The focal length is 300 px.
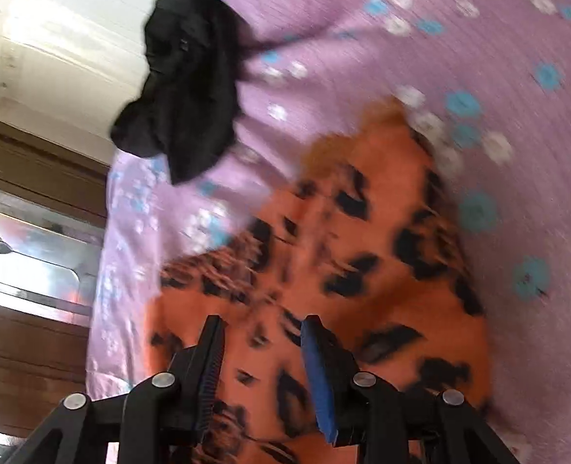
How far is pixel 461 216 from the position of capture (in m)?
0.15

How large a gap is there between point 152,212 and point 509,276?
17.53 inches

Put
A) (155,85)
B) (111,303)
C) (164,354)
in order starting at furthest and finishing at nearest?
(111,303) > (155,85) > (164,354)

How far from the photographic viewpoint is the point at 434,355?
10.0cm

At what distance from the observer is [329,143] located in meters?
0.17

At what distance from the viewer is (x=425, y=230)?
120mm

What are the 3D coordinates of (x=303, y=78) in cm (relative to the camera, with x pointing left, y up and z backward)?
(-2.1, 15.6, -27.9)

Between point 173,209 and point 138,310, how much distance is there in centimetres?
15.2

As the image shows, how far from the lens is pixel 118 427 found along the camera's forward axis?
0.191 feet

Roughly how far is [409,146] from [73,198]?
3.508 feet

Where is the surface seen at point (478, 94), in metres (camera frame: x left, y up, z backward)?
(-0.133, 0.093, -0.157)

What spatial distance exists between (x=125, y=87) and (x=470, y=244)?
3.277 ft

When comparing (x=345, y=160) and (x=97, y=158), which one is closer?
(x=345, y=160)

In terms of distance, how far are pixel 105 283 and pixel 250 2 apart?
55.9cm

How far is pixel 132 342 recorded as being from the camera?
365mm

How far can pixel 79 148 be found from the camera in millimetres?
879

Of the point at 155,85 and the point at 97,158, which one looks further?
the point at 97,158

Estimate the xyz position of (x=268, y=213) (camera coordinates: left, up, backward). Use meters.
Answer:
(0.011, 0.011, -0.189)

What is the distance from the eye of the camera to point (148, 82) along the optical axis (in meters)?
0.46

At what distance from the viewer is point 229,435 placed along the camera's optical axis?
15.1cm

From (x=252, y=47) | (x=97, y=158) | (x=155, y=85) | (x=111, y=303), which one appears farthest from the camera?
(x=97, y=158)

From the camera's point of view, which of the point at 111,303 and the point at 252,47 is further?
the point at 111,303

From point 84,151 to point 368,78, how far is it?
1.06 meters
